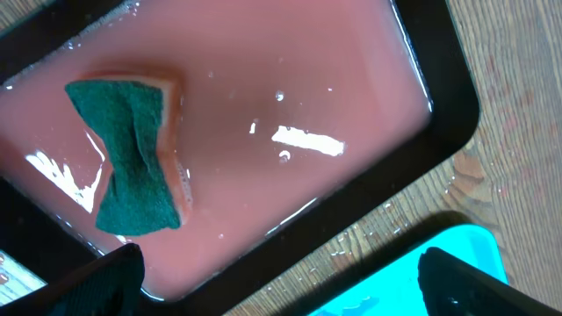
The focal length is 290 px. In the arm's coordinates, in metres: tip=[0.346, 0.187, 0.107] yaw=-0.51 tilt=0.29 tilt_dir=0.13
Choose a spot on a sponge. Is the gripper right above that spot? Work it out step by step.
Sponge: pixel (127, 106)
Where the gripper would land: (243, 164)
Error right in the picture ≈ -0.062 m
Error up in the picture ≈ 0.043 m
Picture right, in the arm's axes = (cos(yaw), sin(yaw)) = (cos(-0.51), sin(-0.51)) = (0.873, -0.488)
Picture up, in the arm's axes = (-sin(yaw), cos(yaw)) = (0.488, 0.873)
Move = error right × picture right + error up × picture up = -0.062 × (0.873, -0.488) + 0.043 × (0.488, 0.873) = (-0.033, 0.068) m
Goal = tip + move = (0.346, 0.187) + (-0.033, 0.068) = (0.313, 0.255) m
Distance to move = √((-0.033)² + 0.068²) = 0.076 m
Lined up (within 0.02 m)? 0.076 ≥ 0.02, so no
